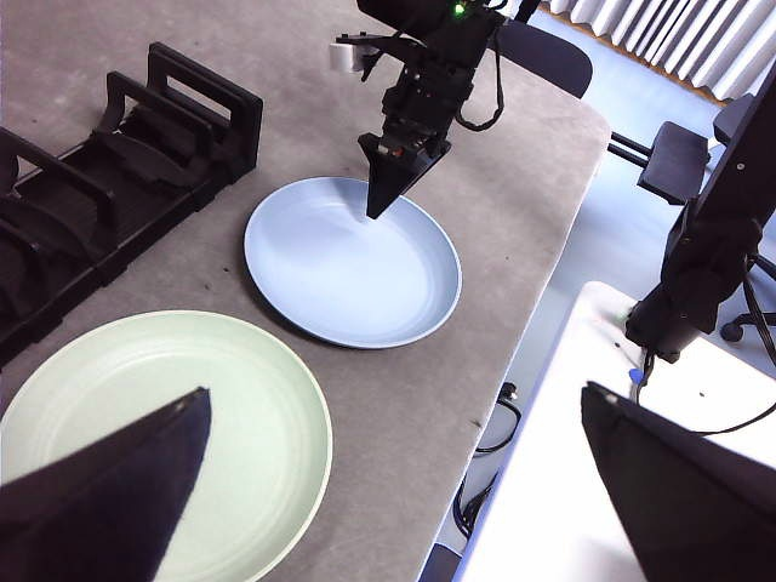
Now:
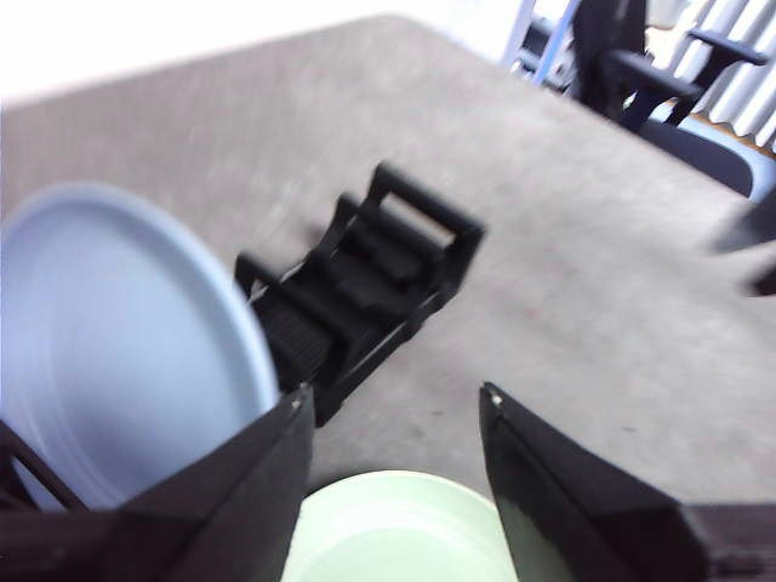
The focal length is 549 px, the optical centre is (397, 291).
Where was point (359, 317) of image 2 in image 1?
[146, 192]
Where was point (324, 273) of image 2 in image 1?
[110, 154]
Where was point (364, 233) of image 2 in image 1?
[149, 116]
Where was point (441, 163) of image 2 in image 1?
[244, 50]
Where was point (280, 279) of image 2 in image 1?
[37, 149]
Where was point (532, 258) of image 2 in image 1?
[330, 136]
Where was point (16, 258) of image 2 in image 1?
out of view
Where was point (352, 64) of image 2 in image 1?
out of view
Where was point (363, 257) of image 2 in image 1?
[149, 138]
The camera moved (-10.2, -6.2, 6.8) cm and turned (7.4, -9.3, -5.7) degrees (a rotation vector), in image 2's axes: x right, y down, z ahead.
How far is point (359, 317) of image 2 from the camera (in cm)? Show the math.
In image 1: (146, 192)
Lens distortion: small
With the camera's turn undone = (146, 192) rotated by (-7.4, 9.3, 5.7) degrees = (257, 249)
Shift in x = 257 - 359 = -102 px
Pixels from centre = 257 - 397 = -140 px
Depth = (focal length · move right - pixels from centre · move ahead) / shift = (549 · (-10.2) - (-140) · 6.8) / (-102) = (-5599.8 - (-952)) / (-102) = -4647.8 / (-102) = 45.6 cm
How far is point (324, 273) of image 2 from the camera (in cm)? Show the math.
In image 1: (110, 154)
Lens distortion: small
With the camera's turn undone = (110, 154) rotated by (-7.4, 9.3, 5.7) degrees = (231, 213)
Shift in x = 231 - 324 = -93 px
Pixels from centre = 231 - 397 = -166 px
Depth = (focal length · move right - pixels from centre · move ahead) / shift = (549 · (-10.2) - (-166) · 6.8) / (-93) = (-5599.8 - (-1128.8)) / (-93) = -4471 / (-93) = 48.1 cm
